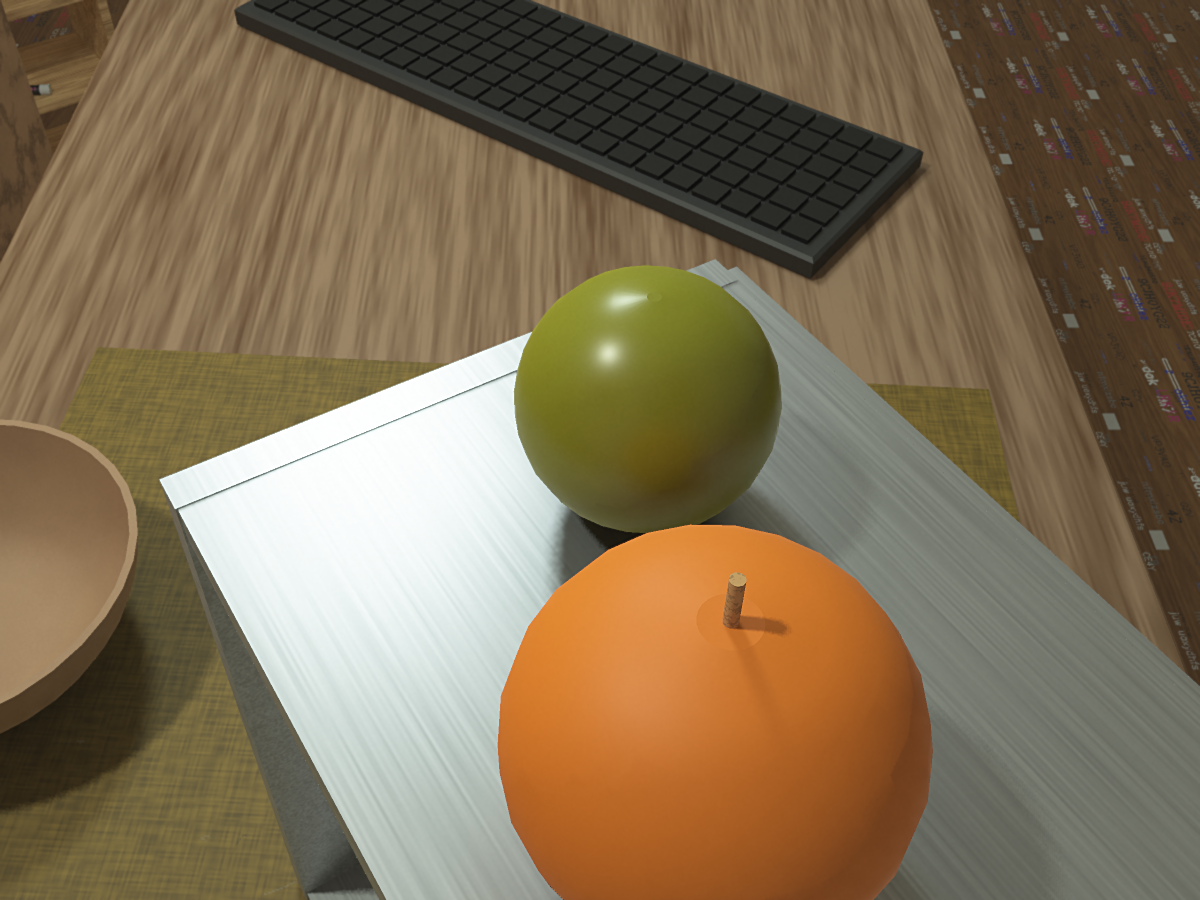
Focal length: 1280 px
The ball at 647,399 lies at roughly 24.3 centimetres from the camera.
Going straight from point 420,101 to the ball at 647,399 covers 58.4 centimetres.
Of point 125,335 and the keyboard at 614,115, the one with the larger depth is the keyboard at 614,115.
